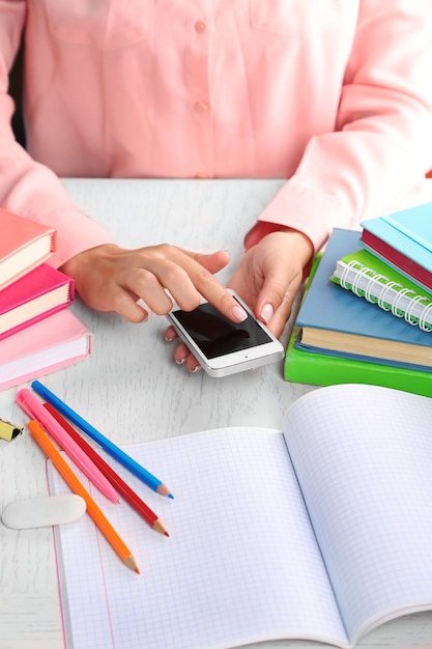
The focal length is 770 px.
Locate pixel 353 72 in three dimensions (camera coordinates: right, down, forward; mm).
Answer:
(210, -385, 1179)

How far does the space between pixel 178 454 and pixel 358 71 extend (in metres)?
0.73

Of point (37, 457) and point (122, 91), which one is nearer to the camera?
point (37, 457)

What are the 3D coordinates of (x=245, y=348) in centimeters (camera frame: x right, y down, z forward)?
(3, 2, 76)

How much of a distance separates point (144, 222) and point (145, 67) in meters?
0.25

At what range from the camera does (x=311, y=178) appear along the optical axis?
105 centimetres

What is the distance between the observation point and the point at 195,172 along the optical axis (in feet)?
3.99

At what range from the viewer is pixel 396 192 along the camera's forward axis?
1.06m

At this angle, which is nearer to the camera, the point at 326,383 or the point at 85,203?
the point at 326,383

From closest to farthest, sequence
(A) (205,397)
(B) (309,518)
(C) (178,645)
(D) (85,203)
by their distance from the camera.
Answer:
(C) (178,645) < (B) (309,518) < (A) (205,397) < (D) (85,203)

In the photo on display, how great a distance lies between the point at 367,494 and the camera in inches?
24.1

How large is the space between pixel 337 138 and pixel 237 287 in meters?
0.32

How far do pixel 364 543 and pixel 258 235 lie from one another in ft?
1.67

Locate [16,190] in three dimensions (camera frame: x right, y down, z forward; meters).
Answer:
(-0.26, -0.17, 1.00)

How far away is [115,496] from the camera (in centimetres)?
63

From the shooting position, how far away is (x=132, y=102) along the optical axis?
116 cm

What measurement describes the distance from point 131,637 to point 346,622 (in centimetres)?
15

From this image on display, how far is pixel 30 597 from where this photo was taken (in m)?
0.57

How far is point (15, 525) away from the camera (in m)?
0.62

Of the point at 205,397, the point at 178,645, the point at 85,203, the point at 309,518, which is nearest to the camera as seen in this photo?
the point at 178,645

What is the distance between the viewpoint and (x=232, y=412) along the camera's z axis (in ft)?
2.43

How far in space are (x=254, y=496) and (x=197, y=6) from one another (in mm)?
734

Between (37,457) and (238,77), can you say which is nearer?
(37,457)
